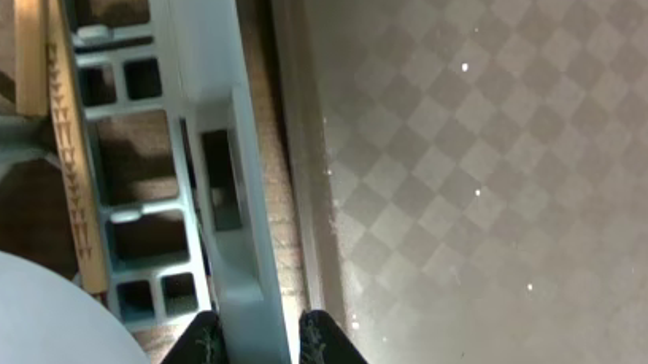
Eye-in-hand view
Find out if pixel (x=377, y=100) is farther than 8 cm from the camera Yes
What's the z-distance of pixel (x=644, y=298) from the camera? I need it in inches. 8.6 in
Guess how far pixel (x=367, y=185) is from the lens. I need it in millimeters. 185 mm
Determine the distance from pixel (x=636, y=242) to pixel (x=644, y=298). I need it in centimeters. 2.3 cm
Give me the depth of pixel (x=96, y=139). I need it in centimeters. 15.7 cm
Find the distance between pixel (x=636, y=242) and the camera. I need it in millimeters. 214 mm
